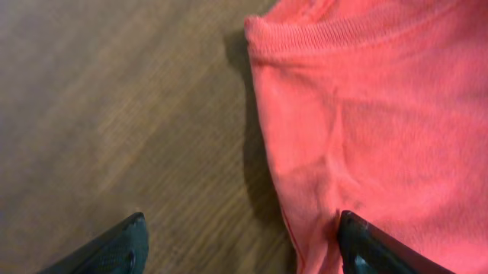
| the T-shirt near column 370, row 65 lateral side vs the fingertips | Right |
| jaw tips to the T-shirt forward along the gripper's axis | 5cm |
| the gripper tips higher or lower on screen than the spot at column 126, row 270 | Higher |
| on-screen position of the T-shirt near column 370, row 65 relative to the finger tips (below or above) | Above |
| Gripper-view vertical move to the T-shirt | Up |
